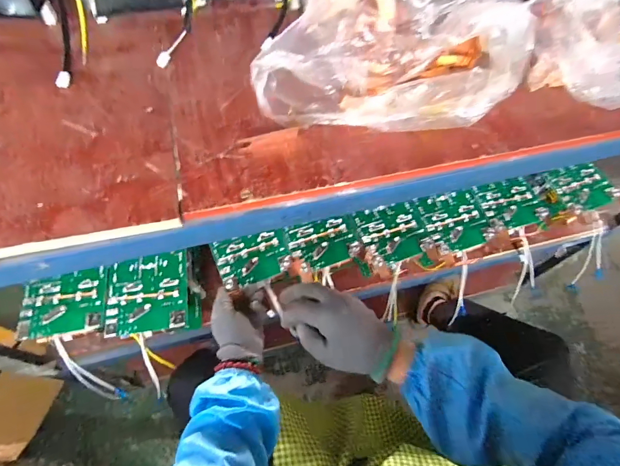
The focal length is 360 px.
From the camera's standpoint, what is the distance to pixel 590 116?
17.10 inches

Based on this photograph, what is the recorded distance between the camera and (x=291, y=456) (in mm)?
521

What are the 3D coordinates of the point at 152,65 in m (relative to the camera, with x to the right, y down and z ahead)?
(-0.201, -0.214, 0.476)

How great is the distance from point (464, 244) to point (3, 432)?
1420mm

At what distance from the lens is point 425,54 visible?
1.376ft

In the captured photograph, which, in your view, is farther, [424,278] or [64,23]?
[424,278]

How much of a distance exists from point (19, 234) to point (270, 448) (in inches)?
15.01

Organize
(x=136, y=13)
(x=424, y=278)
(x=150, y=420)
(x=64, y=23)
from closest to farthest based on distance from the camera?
(x=64, y=23)
(x=136, y=13)
(x=424, y=278)
(x=150, y=420)

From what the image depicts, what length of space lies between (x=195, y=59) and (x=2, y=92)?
227mm

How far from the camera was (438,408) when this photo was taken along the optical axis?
368 millimetres

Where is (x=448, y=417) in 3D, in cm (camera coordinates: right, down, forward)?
(14.4, 19.3, 36.4)

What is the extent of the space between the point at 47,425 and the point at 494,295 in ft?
4.839

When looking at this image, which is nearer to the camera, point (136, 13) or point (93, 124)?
point (93, 124)

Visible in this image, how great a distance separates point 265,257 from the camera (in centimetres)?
64.5

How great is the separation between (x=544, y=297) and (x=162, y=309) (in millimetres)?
1301

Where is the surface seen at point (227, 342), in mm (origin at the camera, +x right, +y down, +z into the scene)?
(-127, 169, 553)

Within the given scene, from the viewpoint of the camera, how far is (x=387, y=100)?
40.9cm

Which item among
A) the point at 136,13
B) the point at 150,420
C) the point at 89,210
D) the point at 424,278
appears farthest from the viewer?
the point at 150,420

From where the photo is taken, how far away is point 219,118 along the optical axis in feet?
1.432

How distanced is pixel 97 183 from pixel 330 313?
0.940ft

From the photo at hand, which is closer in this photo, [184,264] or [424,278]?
[184,264]

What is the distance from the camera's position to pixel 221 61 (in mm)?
480

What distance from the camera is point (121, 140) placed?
41.7 centimetres
